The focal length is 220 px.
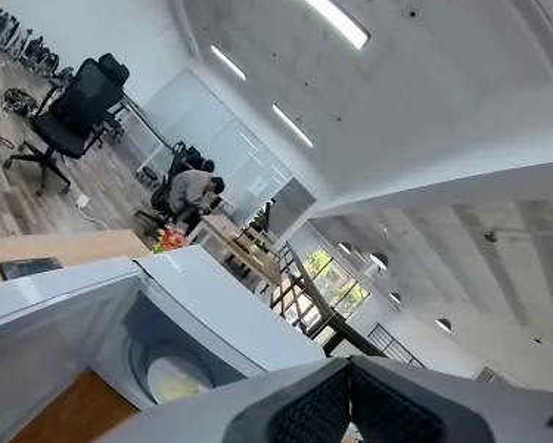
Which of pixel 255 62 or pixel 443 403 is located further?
pixel 255 62

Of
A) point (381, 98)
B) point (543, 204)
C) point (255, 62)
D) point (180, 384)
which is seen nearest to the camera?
point (180, 384)

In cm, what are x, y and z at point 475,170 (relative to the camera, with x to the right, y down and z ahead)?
(113.0, -34.1, 96.2)

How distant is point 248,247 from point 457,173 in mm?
2039

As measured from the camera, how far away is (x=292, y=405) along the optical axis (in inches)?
2.44

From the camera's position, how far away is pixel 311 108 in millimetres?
4679

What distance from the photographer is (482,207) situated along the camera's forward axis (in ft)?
7.672

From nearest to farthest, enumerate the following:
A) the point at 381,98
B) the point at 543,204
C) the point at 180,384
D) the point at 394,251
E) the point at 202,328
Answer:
the point at 202,328
the point at 180,384
the point at 543,204
the point at 381,98
the point at 394,251

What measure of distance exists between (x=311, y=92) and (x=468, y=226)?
3925 millimetres

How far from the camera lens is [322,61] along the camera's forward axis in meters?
3.376

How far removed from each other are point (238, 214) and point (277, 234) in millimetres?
1048

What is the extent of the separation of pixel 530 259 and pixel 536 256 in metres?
0.151

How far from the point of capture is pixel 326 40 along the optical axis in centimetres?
295.5

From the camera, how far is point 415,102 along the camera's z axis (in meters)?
2.410

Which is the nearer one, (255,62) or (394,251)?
(255,62)

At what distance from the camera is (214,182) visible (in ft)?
9.598

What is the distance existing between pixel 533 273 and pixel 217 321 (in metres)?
4.232

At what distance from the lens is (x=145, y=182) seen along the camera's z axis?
403.3 centimetres

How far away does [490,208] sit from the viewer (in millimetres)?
2222

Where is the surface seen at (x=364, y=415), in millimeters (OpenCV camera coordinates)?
(35, 90, 75)

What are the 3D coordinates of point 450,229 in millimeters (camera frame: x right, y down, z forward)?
(3127, 88, 3249)

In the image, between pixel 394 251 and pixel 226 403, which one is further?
pixel 394 251

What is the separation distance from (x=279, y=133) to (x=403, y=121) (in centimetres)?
341.9
